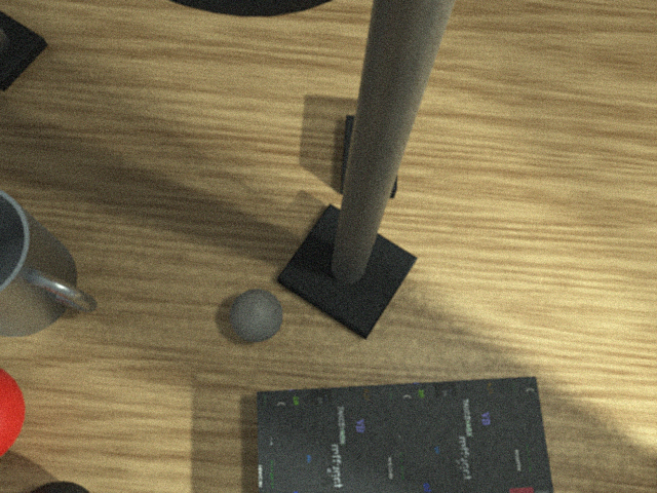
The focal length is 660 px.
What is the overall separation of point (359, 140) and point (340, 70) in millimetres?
311

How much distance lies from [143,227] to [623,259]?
39.2 cm

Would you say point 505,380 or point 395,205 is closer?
point 505,380

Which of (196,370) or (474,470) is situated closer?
(474,470)

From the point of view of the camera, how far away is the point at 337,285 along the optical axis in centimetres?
50.8

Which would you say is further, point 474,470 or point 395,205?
point 395,205

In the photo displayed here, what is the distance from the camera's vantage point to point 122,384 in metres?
0.49

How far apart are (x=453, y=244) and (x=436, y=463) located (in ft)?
0.57

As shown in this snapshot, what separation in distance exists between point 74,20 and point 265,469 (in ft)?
1.39

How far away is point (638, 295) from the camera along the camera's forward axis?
0.53m

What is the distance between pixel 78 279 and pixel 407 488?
0.29m

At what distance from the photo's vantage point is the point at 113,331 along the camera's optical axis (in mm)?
505

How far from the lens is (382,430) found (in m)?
0.46

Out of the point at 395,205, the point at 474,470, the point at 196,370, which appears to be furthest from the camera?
the point at 395,205

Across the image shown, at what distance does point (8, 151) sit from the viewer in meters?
0.55

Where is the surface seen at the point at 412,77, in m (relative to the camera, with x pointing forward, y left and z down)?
(0.236, -0.030, -0.060)

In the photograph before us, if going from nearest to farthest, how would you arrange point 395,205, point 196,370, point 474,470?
point 474,470, point 196,370, point 395,205

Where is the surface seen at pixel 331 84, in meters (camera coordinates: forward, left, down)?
(0.579, -0.002, -0.142)

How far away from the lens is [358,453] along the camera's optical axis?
1.502ft

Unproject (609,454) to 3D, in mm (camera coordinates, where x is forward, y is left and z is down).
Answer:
(491, -209, 155)

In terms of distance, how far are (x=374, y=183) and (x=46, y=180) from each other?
334 mm

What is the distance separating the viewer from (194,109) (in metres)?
0.57

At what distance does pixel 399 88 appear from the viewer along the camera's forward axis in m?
0.24
